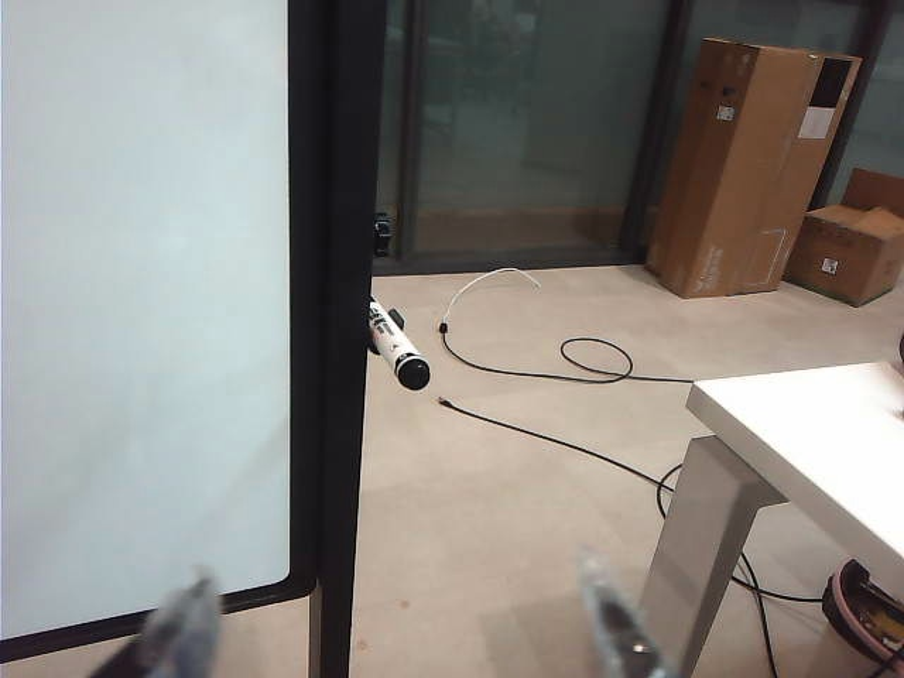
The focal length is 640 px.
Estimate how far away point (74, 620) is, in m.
0.340
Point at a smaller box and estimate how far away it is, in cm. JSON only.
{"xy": [848, 253], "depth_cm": 319.9}
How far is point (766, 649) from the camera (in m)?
1.187
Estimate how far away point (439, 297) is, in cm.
253.3
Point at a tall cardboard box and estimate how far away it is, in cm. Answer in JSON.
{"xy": [749, 161], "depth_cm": 266.5}
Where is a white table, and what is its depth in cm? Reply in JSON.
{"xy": [812, 445], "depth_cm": 43.9}
